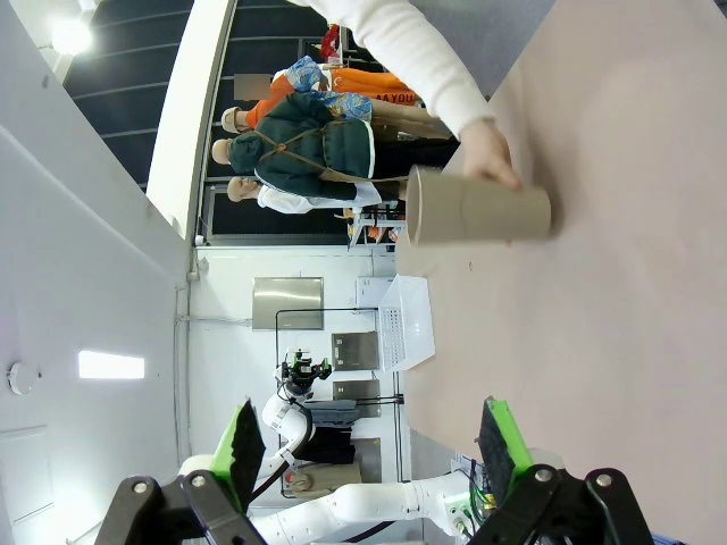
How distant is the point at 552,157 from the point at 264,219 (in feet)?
14.085

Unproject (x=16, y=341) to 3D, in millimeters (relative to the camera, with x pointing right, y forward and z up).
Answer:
(-1614, 1392, -245)

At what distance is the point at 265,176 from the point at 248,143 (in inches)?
7.99

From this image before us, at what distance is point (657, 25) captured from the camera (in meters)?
0.244

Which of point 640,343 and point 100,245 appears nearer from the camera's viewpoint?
point 640,343

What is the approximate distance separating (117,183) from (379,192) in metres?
1.802

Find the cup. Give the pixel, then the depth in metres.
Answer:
(482, 208), 0.434 metres

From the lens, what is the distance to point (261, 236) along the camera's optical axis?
442.1 cm

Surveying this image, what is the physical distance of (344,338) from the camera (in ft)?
14.045

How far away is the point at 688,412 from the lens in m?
0.252

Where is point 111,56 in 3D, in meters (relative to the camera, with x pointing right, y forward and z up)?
(-3.191, 3.864, 2.914)

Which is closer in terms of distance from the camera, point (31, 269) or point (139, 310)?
point (31, 269)

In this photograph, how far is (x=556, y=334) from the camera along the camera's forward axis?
46.6 cm

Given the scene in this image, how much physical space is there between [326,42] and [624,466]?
17.963 ft

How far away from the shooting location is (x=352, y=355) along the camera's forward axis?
4251 mm

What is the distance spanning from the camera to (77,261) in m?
1.989

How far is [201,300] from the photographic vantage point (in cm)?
417.0

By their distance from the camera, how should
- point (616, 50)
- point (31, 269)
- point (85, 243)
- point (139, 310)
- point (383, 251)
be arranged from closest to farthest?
1. point (616, 50)
2. point (31, 269)
3. point (85, 243)
4. point (139, 310)
5. point (383, 251)
